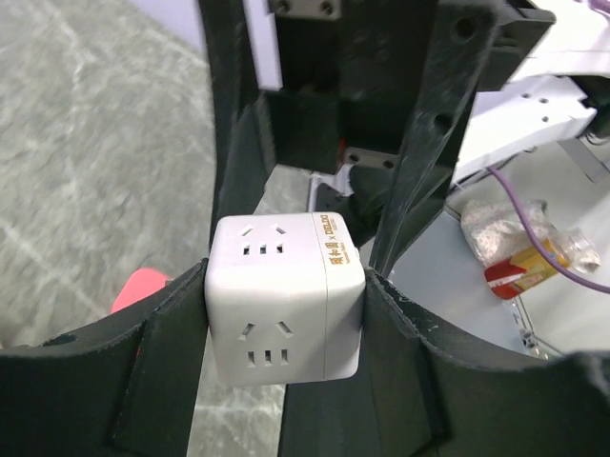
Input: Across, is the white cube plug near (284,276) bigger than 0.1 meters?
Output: no
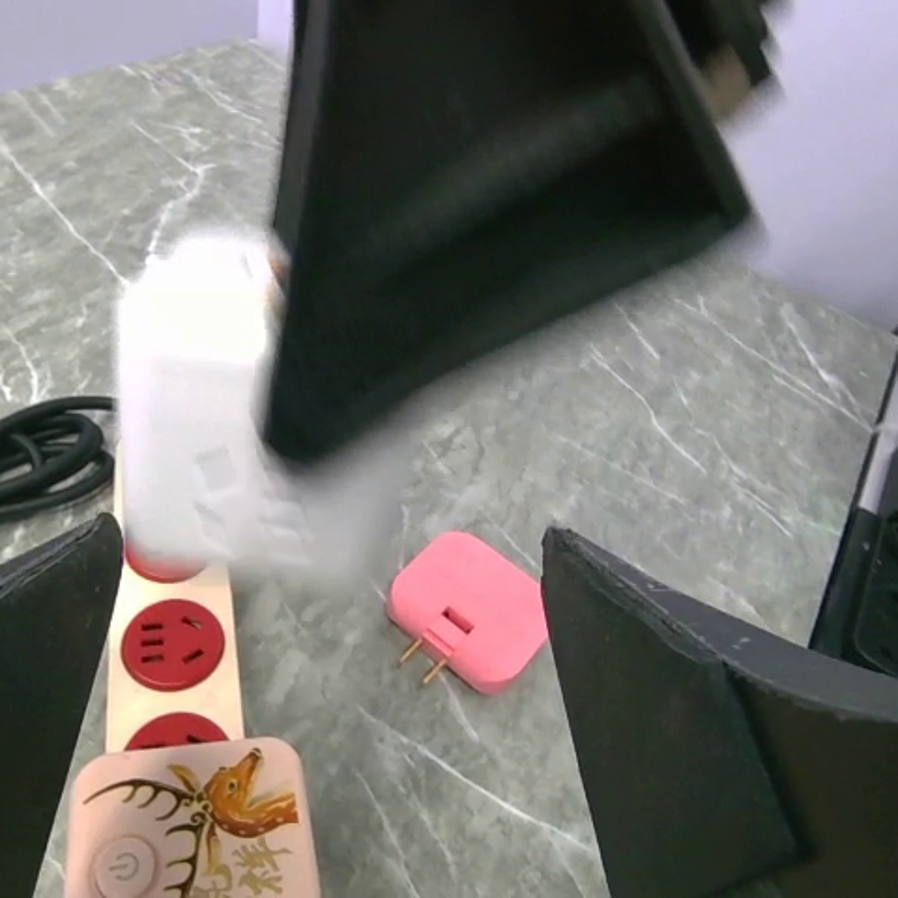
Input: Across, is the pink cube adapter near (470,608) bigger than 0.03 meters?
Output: yes
